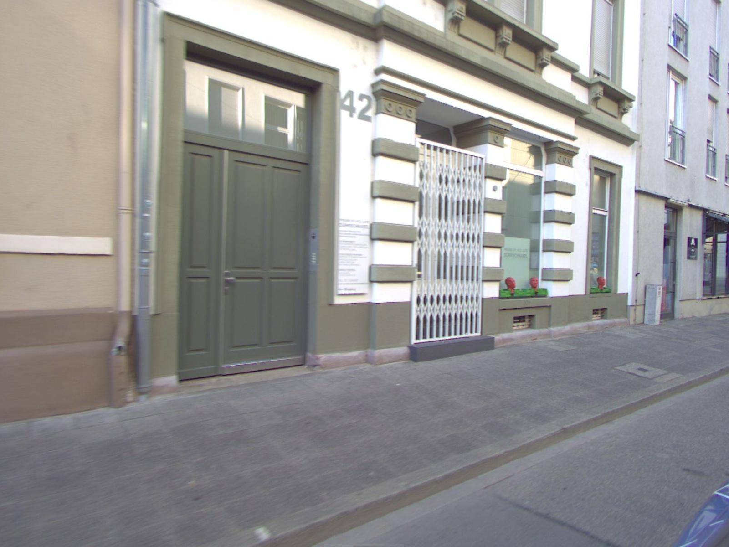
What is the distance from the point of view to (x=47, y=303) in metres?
3.89

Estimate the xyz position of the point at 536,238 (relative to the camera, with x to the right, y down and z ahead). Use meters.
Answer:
(3.30, -0.65, 8.68)

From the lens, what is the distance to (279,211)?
5.38 m

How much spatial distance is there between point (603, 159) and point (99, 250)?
9.59 metres

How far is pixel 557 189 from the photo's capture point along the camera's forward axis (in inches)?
330

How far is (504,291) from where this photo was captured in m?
7.57

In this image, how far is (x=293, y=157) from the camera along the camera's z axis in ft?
17.9

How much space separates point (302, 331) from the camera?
221 inches

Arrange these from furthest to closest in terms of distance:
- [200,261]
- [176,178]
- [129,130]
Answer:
[200,261] → [176,178] → [129,130]

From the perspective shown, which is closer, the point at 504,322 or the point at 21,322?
the point at 21,322

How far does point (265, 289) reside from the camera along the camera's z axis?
5315mm

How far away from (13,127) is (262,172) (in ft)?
7.47

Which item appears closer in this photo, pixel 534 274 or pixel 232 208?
pixel 232 208

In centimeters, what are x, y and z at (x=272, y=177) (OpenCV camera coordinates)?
(-108, -109, 530)

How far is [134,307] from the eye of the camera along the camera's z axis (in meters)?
4.28

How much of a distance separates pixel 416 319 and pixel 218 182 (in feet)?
11.0

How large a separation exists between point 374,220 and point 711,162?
13.1 meters

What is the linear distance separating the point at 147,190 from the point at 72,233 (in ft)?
2.35

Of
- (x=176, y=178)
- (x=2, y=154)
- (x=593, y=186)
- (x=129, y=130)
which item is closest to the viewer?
(x=2, y=154)

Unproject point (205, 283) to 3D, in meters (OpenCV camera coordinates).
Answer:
(-1.72, 0.10, 4.89)

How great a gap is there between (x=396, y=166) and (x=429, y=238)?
1.11 m

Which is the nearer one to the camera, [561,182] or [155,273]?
[155,273]

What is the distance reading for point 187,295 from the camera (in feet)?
15.6
